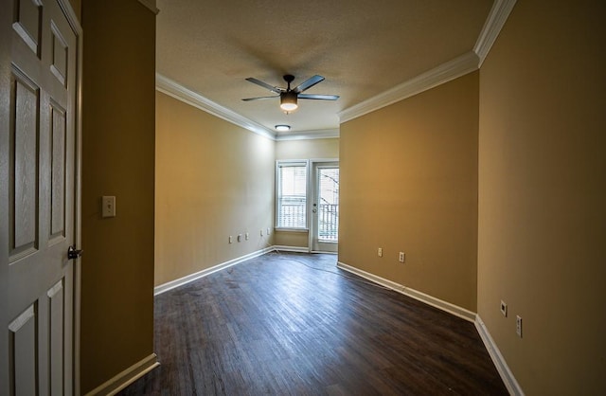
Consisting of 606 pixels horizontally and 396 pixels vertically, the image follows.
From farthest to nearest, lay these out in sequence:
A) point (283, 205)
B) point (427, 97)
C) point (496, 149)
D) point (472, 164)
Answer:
point (283, 205), point (427, 97), point (472, 164), point (496, 149)

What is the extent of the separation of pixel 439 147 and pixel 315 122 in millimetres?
2825

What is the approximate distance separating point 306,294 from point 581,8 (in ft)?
10.9

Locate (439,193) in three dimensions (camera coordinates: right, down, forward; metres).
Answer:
(1.49, -0.05, 3.20)

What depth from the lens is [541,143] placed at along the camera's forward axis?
1.56 meters

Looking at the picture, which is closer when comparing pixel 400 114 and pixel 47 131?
pixel 47 131

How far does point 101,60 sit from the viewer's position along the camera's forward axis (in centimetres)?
170

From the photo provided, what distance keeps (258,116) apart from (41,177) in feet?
14.1

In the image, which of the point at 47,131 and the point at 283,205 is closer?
the point at 47,131

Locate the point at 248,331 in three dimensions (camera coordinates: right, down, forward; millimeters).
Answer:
(-487, 1190, 2621)

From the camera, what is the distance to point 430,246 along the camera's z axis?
3316mm

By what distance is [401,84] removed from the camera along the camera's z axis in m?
3.62

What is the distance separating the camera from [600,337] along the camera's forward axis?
108 cm

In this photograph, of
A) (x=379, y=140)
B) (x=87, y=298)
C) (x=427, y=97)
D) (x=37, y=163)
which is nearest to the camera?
(x=37, y=163)

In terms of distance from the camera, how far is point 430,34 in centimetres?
251

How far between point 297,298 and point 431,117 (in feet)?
8.55

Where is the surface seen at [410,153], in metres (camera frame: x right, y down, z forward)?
(1.32, -0.55, 3.60)

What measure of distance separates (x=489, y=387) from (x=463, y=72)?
2.72m

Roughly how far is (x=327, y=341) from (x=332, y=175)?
4163 mm

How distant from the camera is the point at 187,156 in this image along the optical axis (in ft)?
13.2

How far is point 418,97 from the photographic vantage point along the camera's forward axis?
3.50 meters

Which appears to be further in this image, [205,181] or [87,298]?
[205,181]

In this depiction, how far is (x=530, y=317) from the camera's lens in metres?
1.64
